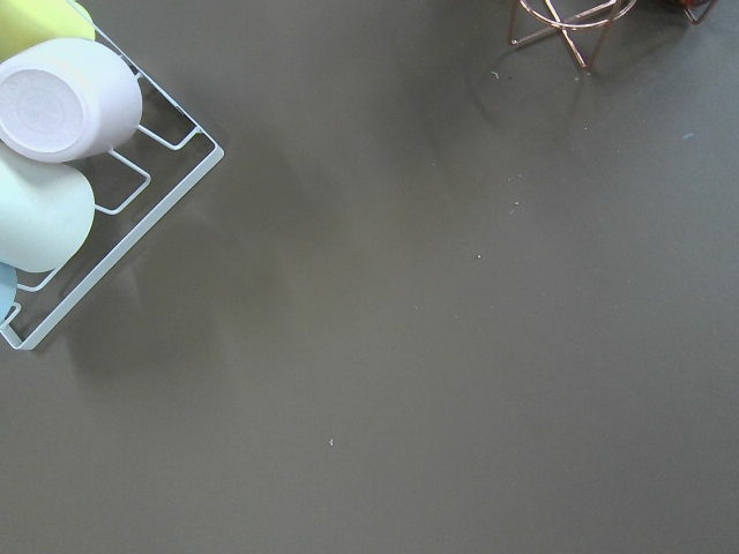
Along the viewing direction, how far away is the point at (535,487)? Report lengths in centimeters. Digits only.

35.9

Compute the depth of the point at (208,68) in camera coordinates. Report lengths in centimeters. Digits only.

46.0

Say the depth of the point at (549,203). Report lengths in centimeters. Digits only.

39.5

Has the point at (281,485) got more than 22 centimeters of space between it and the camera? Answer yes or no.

yes

